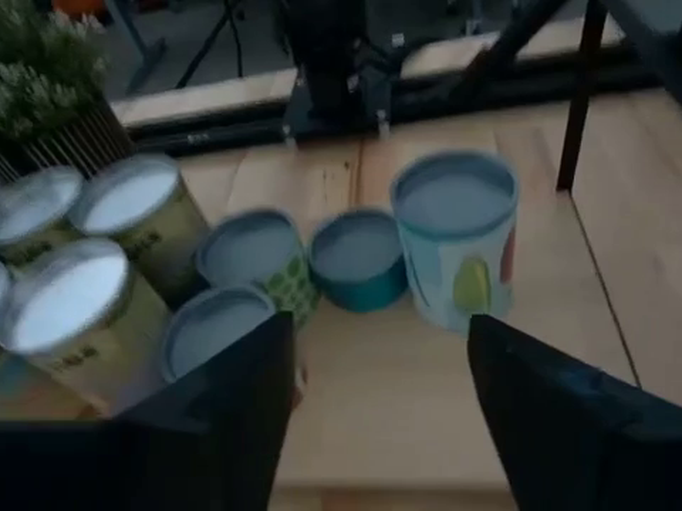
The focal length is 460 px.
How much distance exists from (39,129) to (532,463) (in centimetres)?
47.3

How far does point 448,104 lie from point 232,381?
0.48m

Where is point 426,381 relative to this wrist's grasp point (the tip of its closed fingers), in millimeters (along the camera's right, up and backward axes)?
(36, -51, -148)

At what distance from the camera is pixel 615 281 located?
1.060ft

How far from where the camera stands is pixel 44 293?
23.0 centimetres

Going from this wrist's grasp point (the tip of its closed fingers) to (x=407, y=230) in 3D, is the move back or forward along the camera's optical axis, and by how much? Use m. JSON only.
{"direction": "forward", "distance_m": 0.122}

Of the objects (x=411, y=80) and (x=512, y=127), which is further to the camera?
(x=411, y=80)

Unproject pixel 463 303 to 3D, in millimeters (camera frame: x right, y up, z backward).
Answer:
(68, -26, -251)

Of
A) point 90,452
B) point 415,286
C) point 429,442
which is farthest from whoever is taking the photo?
point 415,286

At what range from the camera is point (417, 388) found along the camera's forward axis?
0.839 feet

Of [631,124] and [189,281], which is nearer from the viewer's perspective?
[189,281]

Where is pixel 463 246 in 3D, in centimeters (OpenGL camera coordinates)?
(5.9, 0.4, -22.1)

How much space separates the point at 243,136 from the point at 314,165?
113 millimetres

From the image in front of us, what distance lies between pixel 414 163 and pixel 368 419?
0.14 metres

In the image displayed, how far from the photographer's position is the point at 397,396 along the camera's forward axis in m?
0.25

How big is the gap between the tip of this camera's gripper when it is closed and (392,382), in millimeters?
161

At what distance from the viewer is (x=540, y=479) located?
0.08m

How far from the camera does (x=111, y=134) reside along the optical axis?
0.48 metres

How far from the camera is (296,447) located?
0.811 ft

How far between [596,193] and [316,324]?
0.869 ft

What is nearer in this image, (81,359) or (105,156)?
(81,359)

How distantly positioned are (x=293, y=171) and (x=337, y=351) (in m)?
0.27

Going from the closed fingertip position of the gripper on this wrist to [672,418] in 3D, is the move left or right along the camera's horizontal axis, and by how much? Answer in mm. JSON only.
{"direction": "right", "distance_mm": 32}

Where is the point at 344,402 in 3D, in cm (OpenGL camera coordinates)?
(0.2, -8.3, -25.9)

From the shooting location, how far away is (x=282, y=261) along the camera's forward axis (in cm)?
27.1

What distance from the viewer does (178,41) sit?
123.01 inches

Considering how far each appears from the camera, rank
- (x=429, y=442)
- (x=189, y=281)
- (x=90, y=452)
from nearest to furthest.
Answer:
(x=90, y=452)
(x=429, y=442)
(x=189, y=281)
